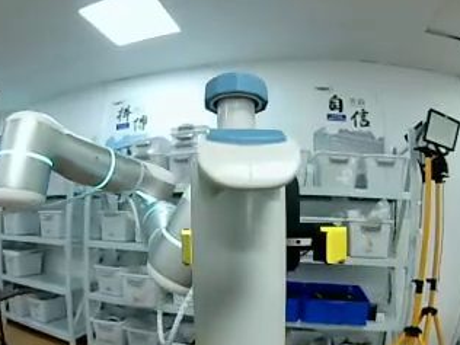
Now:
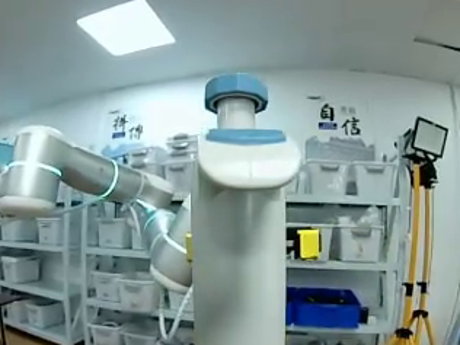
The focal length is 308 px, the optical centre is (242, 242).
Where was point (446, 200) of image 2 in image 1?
[456, 195]
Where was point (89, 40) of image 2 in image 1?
[92, 29]
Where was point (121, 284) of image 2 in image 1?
[124, 278]
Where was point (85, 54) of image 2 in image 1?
[87, 45]
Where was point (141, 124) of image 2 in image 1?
[146, 115]
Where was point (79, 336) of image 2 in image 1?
[81, 331]
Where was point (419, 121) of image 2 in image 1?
[432, 113]
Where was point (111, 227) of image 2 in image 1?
[114, 220]
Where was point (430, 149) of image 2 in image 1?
[441, 142]
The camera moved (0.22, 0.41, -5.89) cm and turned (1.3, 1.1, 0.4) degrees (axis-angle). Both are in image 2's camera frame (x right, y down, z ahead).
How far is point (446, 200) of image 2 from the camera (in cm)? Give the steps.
Same point in image 1: (456, 195)
Lens distortion: too large to triangulate
Depth by eye ~ 219.8 cm
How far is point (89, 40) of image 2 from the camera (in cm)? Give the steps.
Same point in image 1: (92, 29)
Lens distortion: too large to triangulate
Depth by eye ~ 187.4 cm
